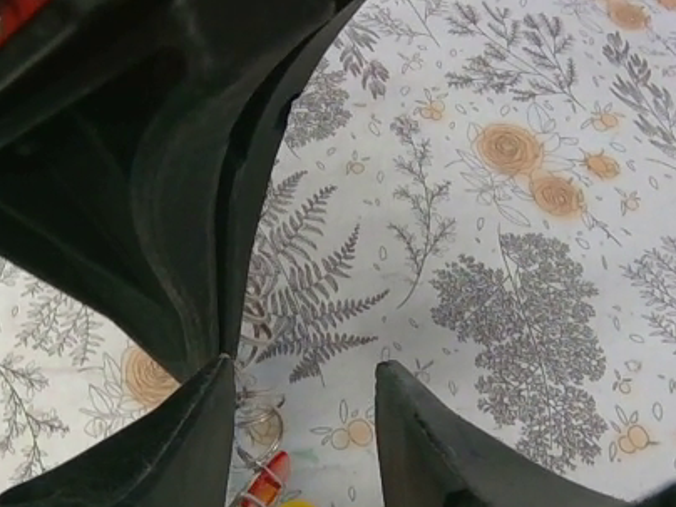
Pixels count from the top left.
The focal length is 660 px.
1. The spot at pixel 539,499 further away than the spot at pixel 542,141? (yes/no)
No
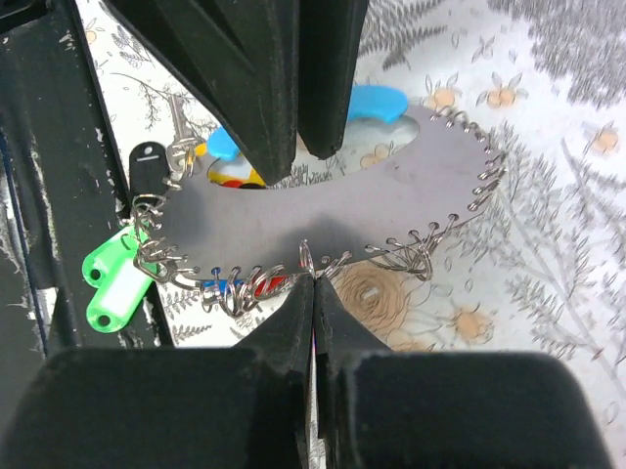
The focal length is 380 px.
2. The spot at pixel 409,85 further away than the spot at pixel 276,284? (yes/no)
Yes
